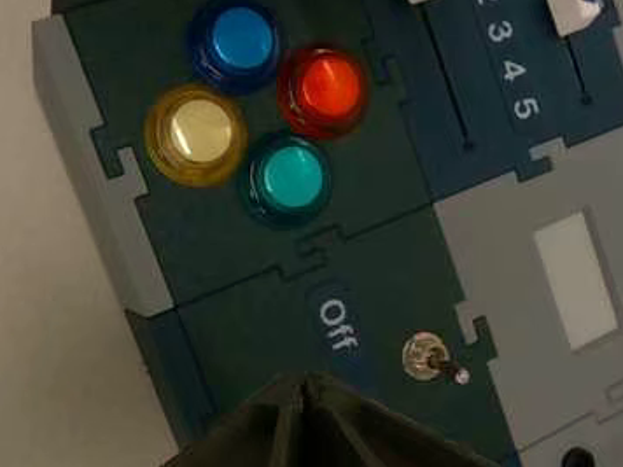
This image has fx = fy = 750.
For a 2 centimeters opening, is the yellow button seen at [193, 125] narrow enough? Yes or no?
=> No.
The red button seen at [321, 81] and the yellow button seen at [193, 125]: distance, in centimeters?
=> Close to 4.6 centimeters.
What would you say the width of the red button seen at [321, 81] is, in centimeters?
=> Maybe 2.9 centimeters.
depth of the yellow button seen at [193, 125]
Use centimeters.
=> Looks like 23.5 centimeters.
